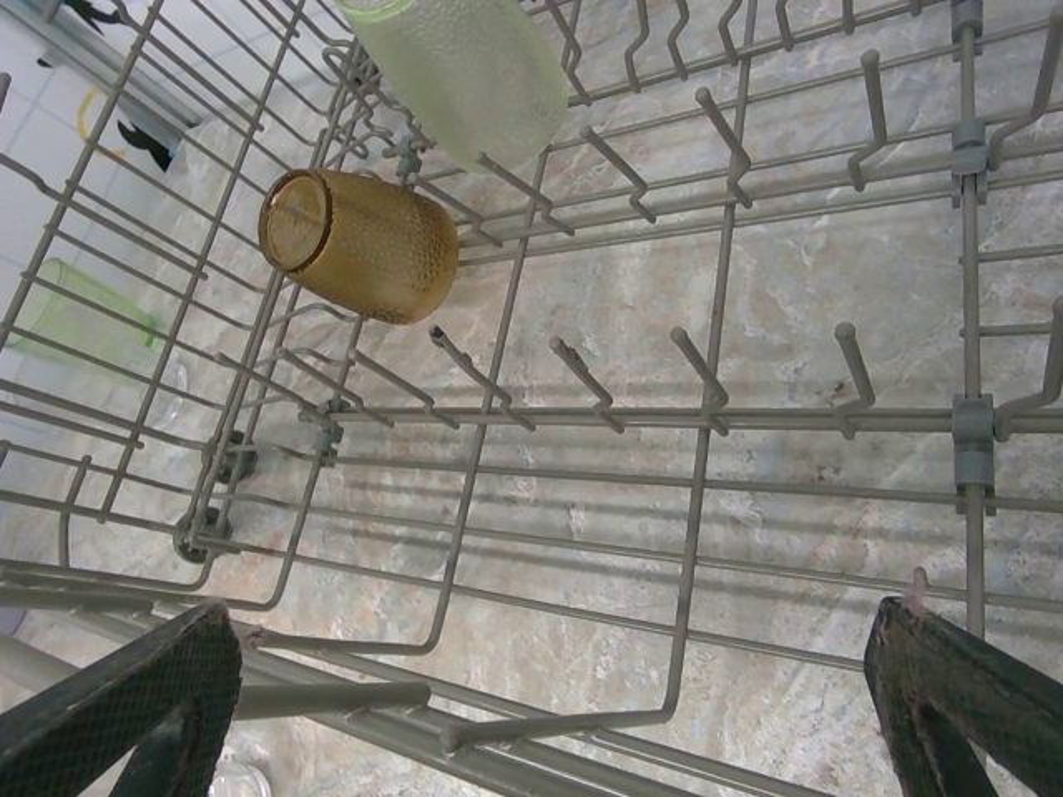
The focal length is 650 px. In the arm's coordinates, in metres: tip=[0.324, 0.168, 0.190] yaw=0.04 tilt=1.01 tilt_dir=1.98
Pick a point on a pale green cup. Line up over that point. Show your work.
Pale green cup: pixel (465, 67)
Spot straight below the gripper: (797, 682)
Gap right in the image ≈ -0.079 m
Gap up in the image ≈ 0.254 m
Image right, in the arm's axes = (cos(yaw), sin(yaw)) = (cos(0.04), sin(0.04)) = (0.999, 0.040)
Image up, in the arm's axes = (-sin(yaw), cos(yaw)) = (-0.040, 0.999)
Move = gap right · image right + gap up · image up = -0.079 · (0.999, 0.040) + 0.254 · (-0.040, 0.999) = (-0.089, 0.251) m
Target = tip + move = (0.324, 0.168) + (-0.089, 0.251) = (0.235, 0.419) m
Length of the move = √((-0.089)² + 0.251²) = 0.266 m
Lined up to begin with (within 0.02 m)? 0.266 ≥ 0.02, so no
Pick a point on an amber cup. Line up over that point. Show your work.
Amber cup: pixel (361, 244)
Spot straight below the gripper: (797, 682)
Gap right in the image ≈ -0.142 m
Gap up in the image ≈ 0.186 m
Image right, in the arm's axes = (cos(yaw), sin(yaw)) = (cos(0.04), sin(0.04)) = (0.999, 0.040)
Image up, in the arm's axes = (-sin(yaw), cos(yaw)) = (-0.040, 0.999)
Move = gap right · image right + gap up · image up = -0.142 · (0.999, 0.040) + 0.186 · (-0.040, 0.999) = (-0.149, 0.180) m
Target = tip + move = (0.324, 0.168) + (-0.149, 0.180) = (0.175, 0.348) m
Length of the move = √((-0.149)² + 0.180²) = 0.234 m
Lined up to begin with (within 0.02 m)? 0.234 ≥ 0.02, so no
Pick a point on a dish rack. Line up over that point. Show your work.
Dish rack: pixel (698, 498)
Spot straight below the gripper: (797, 682)
Gap right in the image ≈ -0.019 m
Gap up in the image ≈ 0.064 m
Image right, in the arm's axes = (cos(yaw), sin(yaw)) = (cos(0.04), sin(0.04)) = (0.999, 0.040)
Image up, in the arm's axes = (-sin(yaw), cos(yaw)) = (-0.040, 0.999)
Move = gap right · image right + gap up · image up = -0.019 · (0.999, 0.040) + 0.064 · (-0.040, 0.999) = (-0.022, 0.063) m
Target = tip + move = (0.324, 0.168) + (-0.022, 0.063) = (0.302, 0.231) m
Length of the move = √((-0.022)² + 0.063²) = 0.067 m
Lined up to begin with (within 0.02 m)? 0.067 ≥ 0.02, so no
